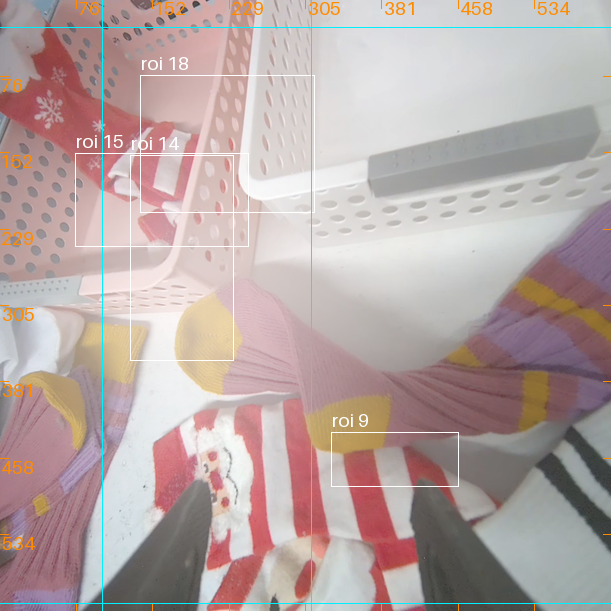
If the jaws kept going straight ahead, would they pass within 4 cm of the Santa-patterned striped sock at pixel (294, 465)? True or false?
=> False
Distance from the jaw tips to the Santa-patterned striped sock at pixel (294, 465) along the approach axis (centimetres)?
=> 6.7 cm
